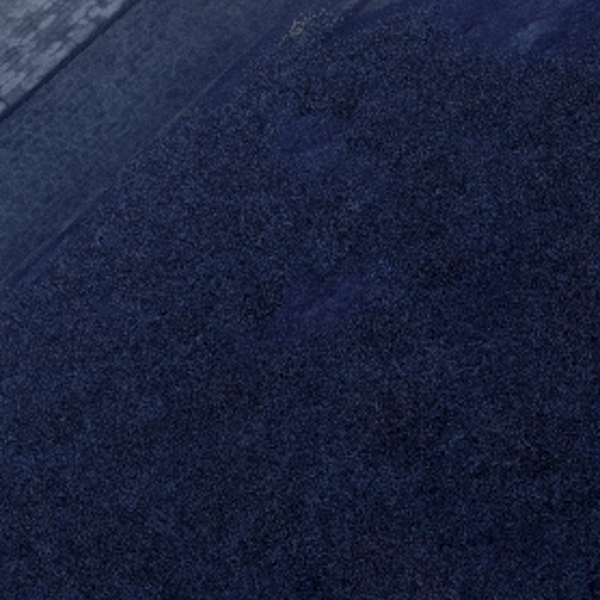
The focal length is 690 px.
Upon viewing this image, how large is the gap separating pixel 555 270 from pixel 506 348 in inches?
21.5

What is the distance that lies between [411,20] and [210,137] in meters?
4.12

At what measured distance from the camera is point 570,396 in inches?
139

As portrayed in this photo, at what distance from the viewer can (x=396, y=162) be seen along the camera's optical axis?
6397 millimetres

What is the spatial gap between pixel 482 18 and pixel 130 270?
210 inches

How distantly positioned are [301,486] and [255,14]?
15691 millimetres

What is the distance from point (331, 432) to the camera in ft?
13.3

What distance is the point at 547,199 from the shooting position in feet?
15.8

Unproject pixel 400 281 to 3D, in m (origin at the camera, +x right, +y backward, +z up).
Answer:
(0.66, -5.09, 0.16)

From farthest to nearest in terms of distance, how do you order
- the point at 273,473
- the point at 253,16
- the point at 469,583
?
the point at 253,16
the point at 273,473
the point at 469,583

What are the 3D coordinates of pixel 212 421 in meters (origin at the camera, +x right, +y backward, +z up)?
(-0.62, -4.82, -0.80)

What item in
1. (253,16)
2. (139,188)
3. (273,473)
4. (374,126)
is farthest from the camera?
(253,16)

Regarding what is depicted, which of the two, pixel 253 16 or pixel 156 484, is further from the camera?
pixel 253 16

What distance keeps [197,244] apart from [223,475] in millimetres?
3629

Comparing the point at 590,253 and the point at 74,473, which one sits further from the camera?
the point at 74,473

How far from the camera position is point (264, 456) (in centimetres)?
427

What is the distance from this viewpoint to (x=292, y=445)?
4.29 meters

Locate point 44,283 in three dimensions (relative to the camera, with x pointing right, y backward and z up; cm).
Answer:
(-420, -1085, 26)

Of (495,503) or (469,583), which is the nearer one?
(469,583)

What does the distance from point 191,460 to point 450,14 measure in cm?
718

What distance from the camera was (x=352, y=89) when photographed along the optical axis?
8.75 metres

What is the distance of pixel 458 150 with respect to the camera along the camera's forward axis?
552 cm

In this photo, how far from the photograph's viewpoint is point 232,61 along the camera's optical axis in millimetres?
17278
